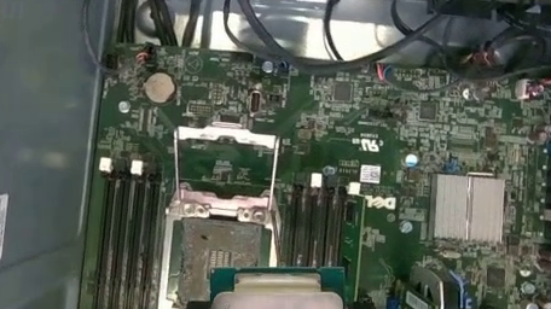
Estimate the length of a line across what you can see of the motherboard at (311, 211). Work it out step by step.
Physical span ≈ 30.5 cm
Edge pixels: (89, 206), (548, 218)
Span in pixels = √((548 - 89)² + (218 - 206)²) = 459 px
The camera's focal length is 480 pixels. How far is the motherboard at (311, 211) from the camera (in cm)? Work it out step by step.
Distance = focal length · physical span / span in pixels = 480 · 30.5 / 459 = 31.9 cm
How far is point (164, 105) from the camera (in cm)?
32.5
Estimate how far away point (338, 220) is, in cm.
31.1
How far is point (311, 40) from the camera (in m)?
0.340
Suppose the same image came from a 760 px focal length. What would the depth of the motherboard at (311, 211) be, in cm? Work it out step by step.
Distance = focal length · physical span / span in pixels = 760 · 30.5 / 459 = 50.5 cm
